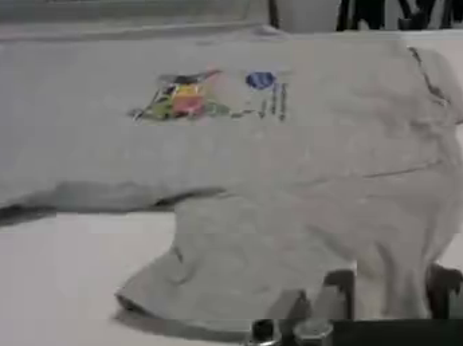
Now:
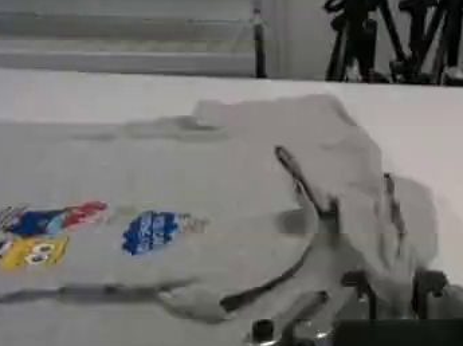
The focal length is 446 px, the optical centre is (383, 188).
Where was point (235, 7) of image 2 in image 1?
out of view
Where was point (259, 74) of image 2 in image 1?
hidden
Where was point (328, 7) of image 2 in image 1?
out of view
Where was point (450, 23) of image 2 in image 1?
out of view
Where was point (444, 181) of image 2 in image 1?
out of view
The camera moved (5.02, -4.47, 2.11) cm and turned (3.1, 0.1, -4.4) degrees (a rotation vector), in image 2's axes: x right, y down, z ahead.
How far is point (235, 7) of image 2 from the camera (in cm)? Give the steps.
Same point in image 1: out of view, so can't triangulate
Depth ≈ 129.8 cm
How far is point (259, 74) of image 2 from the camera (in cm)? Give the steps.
Same point in image 1: hidden, so can't triangulate
Depth ≈ 92.2 cm
